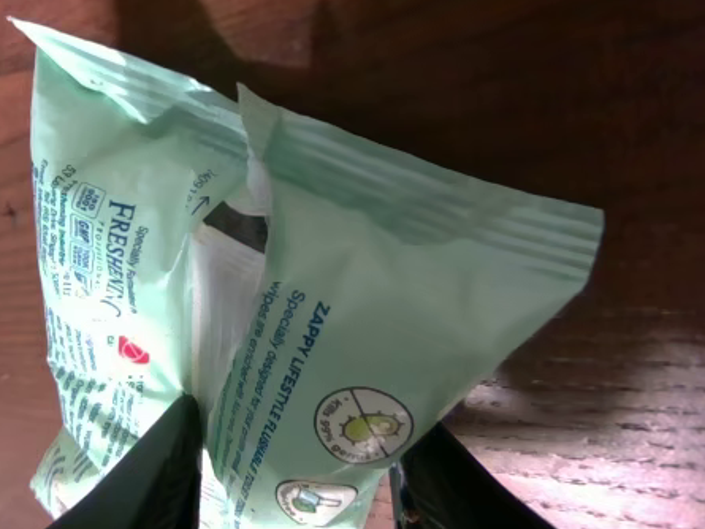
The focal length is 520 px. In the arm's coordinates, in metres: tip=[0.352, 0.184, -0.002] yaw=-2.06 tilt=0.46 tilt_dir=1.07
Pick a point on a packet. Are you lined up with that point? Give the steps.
Packet: at (428, 262)
Spot straight below the gripper: (284, 438)
Offset right in the image ≈ 0.023 m
Offset up in the image ≈ 0.043 m
Image right, in the arm's axes = (cos(yaw), sin(yaw)) = (cos(-2.06), sin(-2.06)) = (-0.470, -0.883)
Image up, in the arm's axes = (-sin(yaw), cos(yaw)) = (0.883, -0.470)
Move = offset right × image right + offset up × image up = 0.023 × (-0.470, -0.883) + 0.043 × (0.883, -0.470) = (0.027, -0.041) m
Goal = tip + move = (0.352, 0.184) + (0.027, -0.041) = (0.379, 0.143) m
Distance to move = √(0.027² + (-0.041)²) = 0.049 m
Lined up (within 0.02 m)? 0.049 ≥ 0.02, so no
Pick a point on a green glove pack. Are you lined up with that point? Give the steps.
Green glove pack: at (330, 338)
Spot straight below the gripper: (284, 438)
Offset right in the image ≈ 0.013 m
Offset up in the image ≈ 0.034 m
Image right, in the arm's axes = (cos(yaw), sin(yaw)) = (cos(-2.06), sin(-2.06)) = (-0.470, -0.883)
Image up, in the arm's axes = (-sin(yaw), cos(yaw)) = (0.883, -0.470)
Move = offset right × image right + offset up × image up = 0.013 × (-0.470, -0.883) + 0.034 × (0.883, -0.470) = (0.024, -0.027) m
Goal = tip + move = (0.352, 0.184) + (0.024, -0.027) = (0.376, 0.157) m
Distance to move = √(0.024² + (-0.027)²) = 0.036 m
Lined up (within 0.02 m)? 0.036 ≥ 0.02, so no
